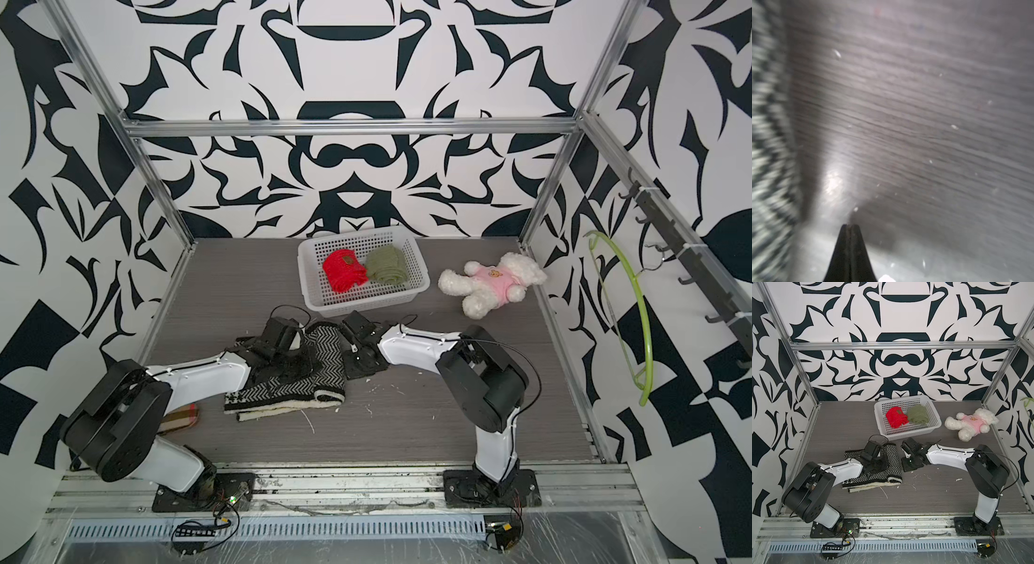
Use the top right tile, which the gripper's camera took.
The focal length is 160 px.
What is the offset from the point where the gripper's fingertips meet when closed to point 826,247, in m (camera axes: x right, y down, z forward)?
(-0.021, 0.013, 0.002)

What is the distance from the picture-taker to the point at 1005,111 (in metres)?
0.083

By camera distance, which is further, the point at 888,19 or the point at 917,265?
the point at 917,265

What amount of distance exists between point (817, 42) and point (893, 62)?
0.129 ft

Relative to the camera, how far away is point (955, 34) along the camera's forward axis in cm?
7.6

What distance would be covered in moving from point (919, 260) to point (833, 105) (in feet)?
0.317

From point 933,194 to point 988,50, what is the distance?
6.5 cm

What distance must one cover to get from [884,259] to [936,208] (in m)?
0.038

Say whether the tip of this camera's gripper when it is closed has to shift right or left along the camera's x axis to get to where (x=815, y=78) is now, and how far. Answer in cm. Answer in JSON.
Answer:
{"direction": "left", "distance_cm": 1.9}

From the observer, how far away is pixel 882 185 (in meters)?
0.089

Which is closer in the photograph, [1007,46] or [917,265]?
[1007,46]

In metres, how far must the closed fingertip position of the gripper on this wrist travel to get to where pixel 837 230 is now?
0.013

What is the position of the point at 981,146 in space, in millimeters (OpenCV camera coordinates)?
(40, 3, 86)

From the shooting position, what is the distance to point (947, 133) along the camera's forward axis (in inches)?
3.32

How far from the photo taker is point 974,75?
0.080 meters

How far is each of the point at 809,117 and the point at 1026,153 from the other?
106mm

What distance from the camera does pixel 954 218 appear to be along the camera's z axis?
0.093 meters

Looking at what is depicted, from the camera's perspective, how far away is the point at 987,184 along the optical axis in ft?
0.293

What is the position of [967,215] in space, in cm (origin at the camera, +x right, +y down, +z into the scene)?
(3.7, 3.5, 9.2)

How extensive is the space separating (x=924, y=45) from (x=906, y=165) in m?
0.054

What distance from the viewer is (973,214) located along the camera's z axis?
0.092 metres

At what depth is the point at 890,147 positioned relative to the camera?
0.280ft

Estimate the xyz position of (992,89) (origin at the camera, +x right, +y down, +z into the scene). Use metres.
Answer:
(0.042, -0.021, 0.081)
